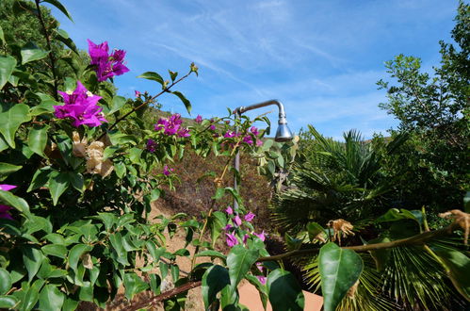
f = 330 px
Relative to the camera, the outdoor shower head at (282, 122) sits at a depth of 1.41 metres.
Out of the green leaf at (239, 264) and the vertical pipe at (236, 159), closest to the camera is the green leaf.
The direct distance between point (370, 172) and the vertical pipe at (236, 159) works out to 0.90 metres.
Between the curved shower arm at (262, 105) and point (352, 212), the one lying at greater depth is point (352, 212).
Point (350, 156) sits 1.97 metres from the camera.
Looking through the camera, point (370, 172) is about 1.96 metres away.
